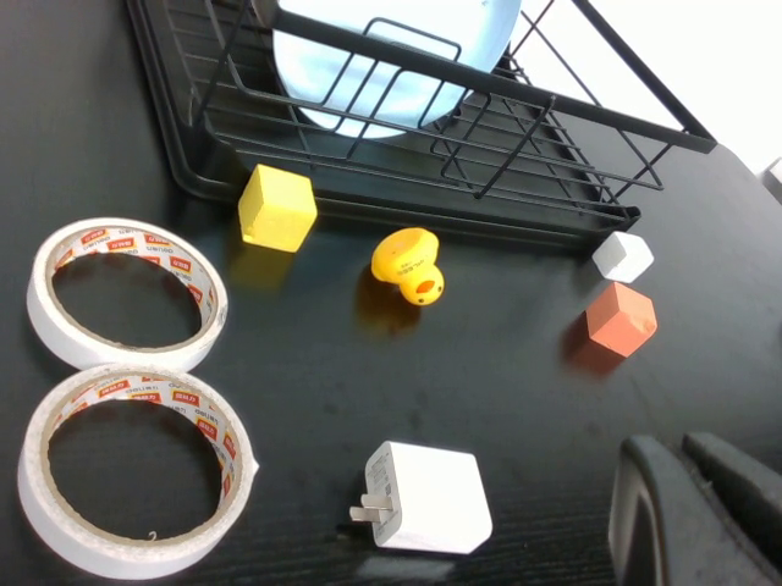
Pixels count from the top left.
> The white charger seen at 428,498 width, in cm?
6.1 cm
